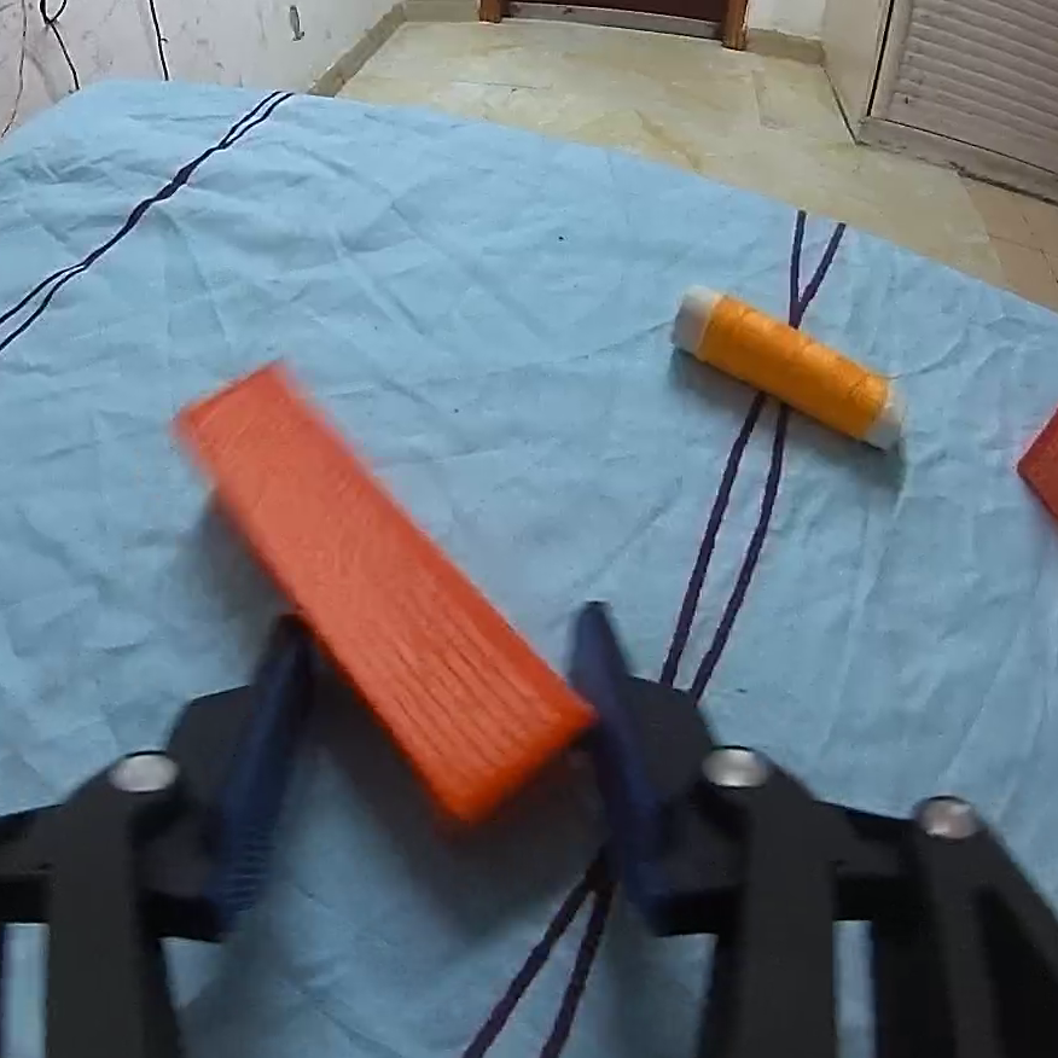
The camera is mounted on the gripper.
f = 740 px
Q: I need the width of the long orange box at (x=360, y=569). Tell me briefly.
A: Roughly 2.3 cm.
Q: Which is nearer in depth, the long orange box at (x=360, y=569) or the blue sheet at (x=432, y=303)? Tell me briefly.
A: The long orange box, by the look of it.
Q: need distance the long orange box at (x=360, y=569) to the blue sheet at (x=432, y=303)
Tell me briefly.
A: roughly 9.3 cm
